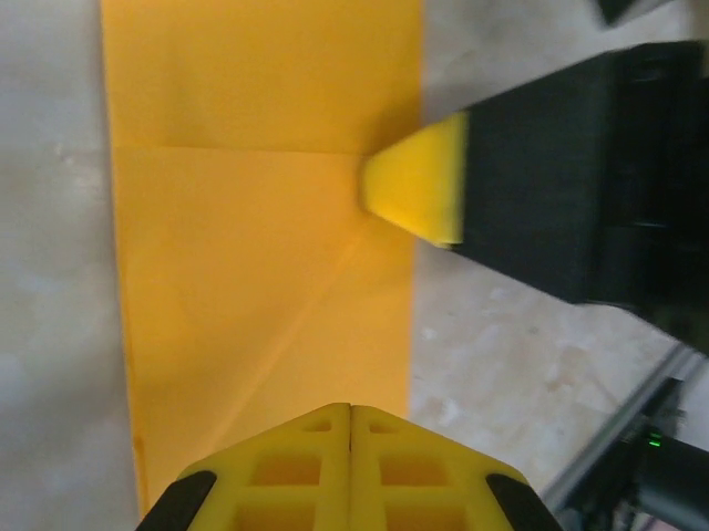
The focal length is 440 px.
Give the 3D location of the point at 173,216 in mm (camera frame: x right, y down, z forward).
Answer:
(-42, -13, 104)

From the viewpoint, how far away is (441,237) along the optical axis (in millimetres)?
111

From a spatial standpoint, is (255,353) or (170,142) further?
(255,353)

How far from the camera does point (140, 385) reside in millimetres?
105

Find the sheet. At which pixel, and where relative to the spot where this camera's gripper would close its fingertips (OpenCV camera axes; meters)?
[256, 254], offset (-0.026, -0.038, 0.026)

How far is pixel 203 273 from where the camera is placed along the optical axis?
0.111m

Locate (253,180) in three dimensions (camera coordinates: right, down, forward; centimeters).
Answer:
(-2.5, -2.3, 11.5)

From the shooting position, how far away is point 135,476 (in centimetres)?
10.8

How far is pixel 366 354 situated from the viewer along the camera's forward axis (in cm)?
15.1

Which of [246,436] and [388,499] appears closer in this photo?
[388,499]

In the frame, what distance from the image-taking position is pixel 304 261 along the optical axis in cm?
13.0

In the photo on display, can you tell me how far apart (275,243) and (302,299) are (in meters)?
0.020

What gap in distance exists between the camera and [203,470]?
0.213 ft

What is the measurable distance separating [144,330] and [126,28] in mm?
67

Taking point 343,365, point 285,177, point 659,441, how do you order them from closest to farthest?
point 285,177 → point 343,365 → point 659,441

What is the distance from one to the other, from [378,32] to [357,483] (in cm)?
12.6

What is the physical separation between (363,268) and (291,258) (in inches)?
1.10

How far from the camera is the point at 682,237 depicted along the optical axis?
0.320ft
